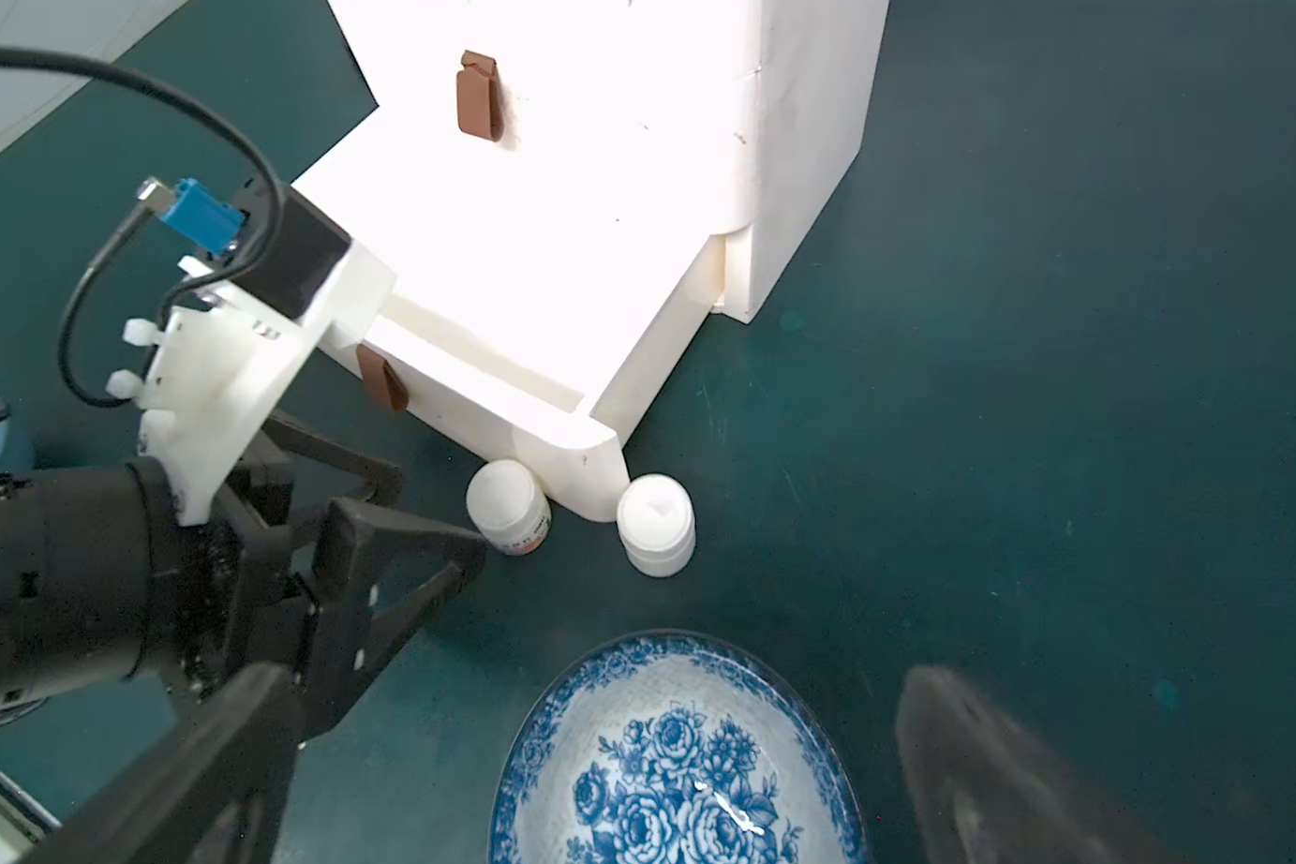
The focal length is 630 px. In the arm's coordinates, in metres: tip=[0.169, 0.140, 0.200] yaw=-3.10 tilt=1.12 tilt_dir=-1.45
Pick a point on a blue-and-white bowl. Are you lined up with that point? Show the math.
Blue-and-white bowl: at (676, 802)
Where the gripper would land if it went straight down: (647, 807)
Offset right in the picture ≈ 0.010 m
Offset up in the picture ≈ 0.002 m
Picture right, in the arm's axes = (cos(yaw), sin(yaw)) = (cos(-3.10), sin(-3.10)) = (-0.999, -0.042)
Picture up, in the arm's axes = (-sin(yaw), cos(yaw)) = (0.042, -0.999)
Move = offset right * picture right + offset up * picture up = 0.010 * (-0.999, -0.042) + 0.002 * (0.042, -0.999) = (-0.010, -0.002) m
Target = tip + move = (0.169, 0.140) + (-0.010, -0.002) = (0.159, 0.138) m
Length of the move = sqrt((-0.010)^2 + (-0.002)^2) = 0.010 m
Lined up (within 0.02 m)? 0.010 < 0.02, so yes
